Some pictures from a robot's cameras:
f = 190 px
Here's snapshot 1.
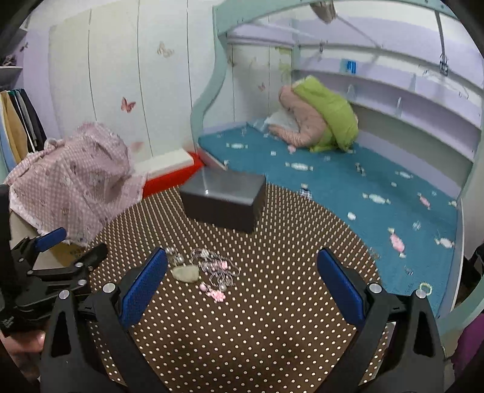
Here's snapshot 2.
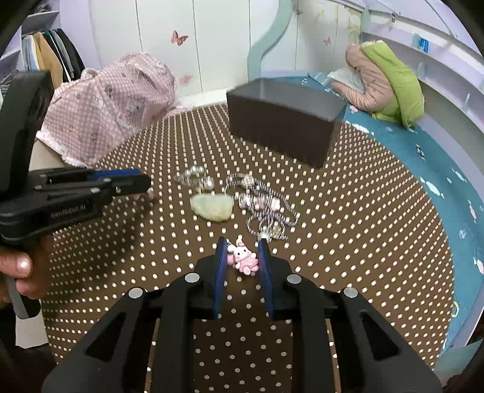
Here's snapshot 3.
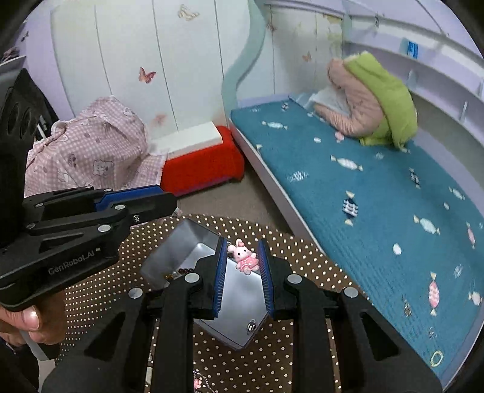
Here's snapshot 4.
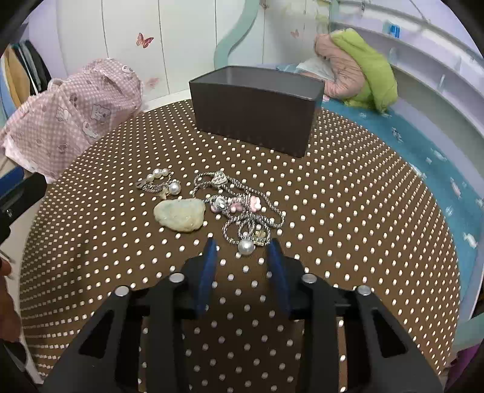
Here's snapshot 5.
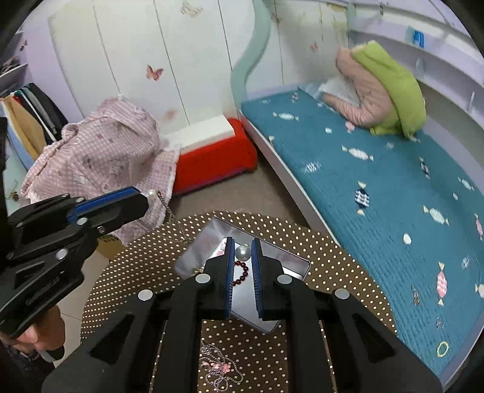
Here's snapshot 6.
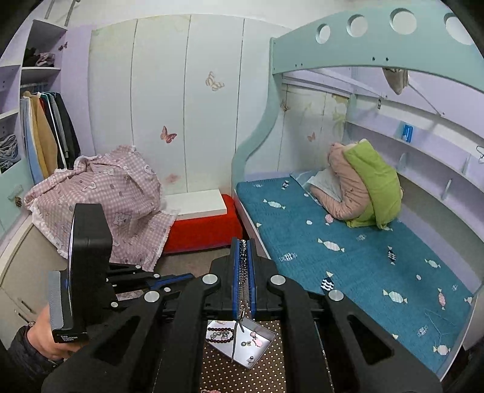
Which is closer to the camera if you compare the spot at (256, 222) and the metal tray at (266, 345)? metal tray at (266, 345)
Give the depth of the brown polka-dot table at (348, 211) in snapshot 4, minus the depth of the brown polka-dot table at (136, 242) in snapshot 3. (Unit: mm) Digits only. -138
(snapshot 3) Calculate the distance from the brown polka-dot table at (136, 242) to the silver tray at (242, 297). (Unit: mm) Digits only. 204
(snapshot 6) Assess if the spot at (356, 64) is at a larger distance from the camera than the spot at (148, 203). No.
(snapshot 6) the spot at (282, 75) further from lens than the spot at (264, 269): Yes.
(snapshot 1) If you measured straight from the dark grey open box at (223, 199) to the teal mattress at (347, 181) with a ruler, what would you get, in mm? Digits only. 902
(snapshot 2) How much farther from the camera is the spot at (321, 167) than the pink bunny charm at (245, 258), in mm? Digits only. 71
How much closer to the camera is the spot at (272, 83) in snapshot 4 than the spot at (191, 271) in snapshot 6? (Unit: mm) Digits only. 1093
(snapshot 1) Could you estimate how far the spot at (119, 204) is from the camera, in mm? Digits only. 1006
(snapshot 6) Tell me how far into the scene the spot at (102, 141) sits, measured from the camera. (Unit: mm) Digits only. 1077
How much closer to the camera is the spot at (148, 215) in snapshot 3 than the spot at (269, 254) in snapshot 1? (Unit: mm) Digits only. 179
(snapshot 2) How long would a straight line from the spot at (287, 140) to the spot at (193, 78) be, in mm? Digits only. 1349
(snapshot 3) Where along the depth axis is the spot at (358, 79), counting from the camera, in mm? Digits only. 749
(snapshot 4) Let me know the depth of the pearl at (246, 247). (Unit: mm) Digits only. 123
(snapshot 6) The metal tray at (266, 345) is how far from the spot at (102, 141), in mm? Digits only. 1538
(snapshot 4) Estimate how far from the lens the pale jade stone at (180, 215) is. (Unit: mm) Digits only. 138
